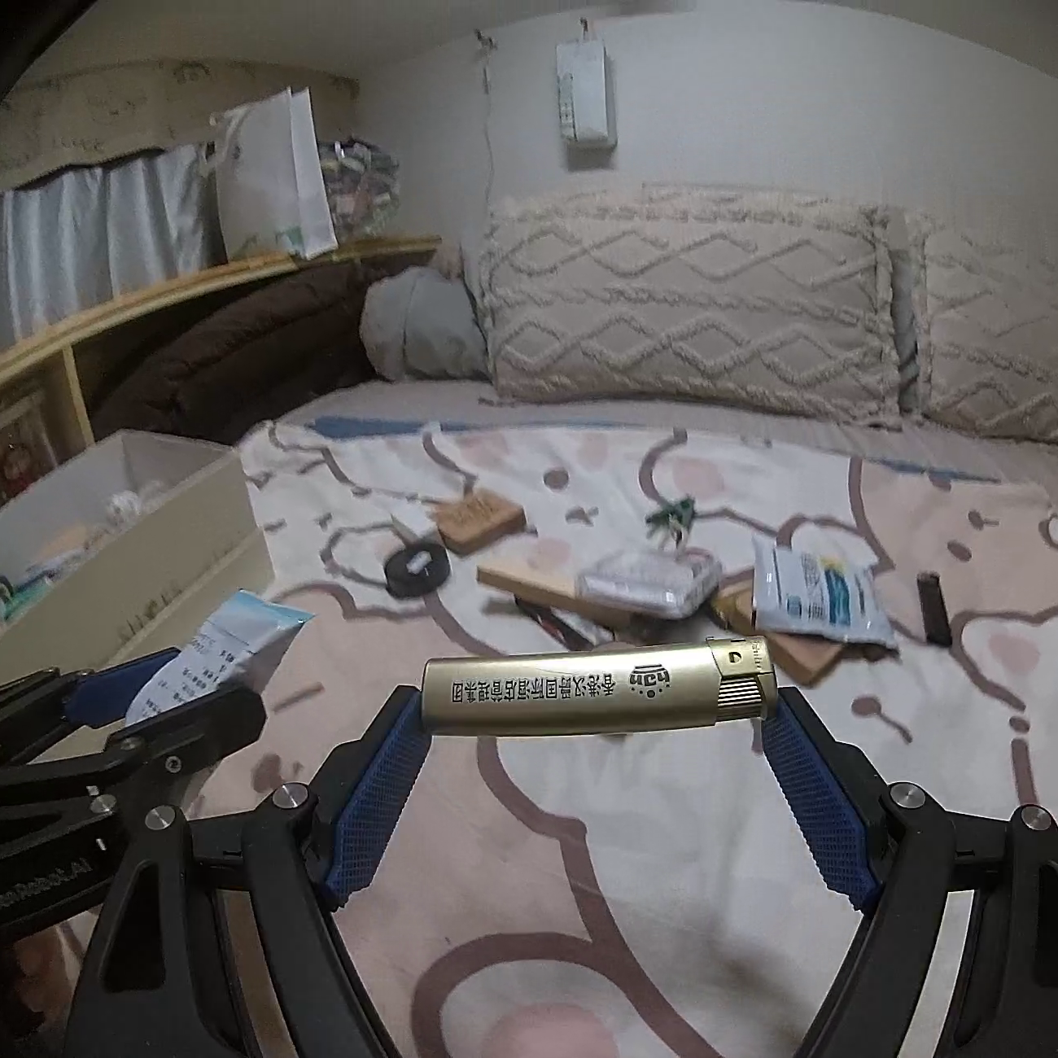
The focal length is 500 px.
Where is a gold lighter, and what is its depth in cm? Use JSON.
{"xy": [659, 688], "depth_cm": 10.5}
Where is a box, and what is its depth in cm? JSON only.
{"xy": [167, 604], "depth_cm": 25.4}
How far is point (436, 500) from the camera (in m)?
0.453
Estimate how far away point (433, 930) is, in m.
0.143
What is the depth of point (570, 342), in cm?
70.8
